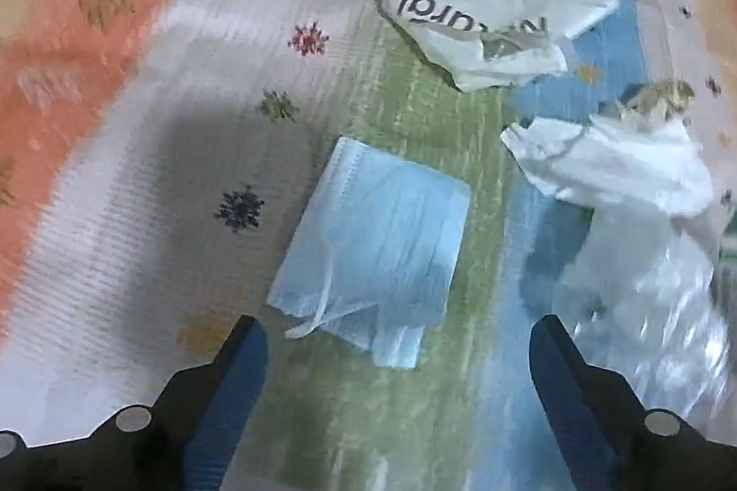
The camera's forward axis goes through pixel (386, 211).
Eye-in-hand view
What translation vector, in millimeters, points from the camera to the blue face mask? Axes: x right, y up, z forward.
(-10, -19, 210)
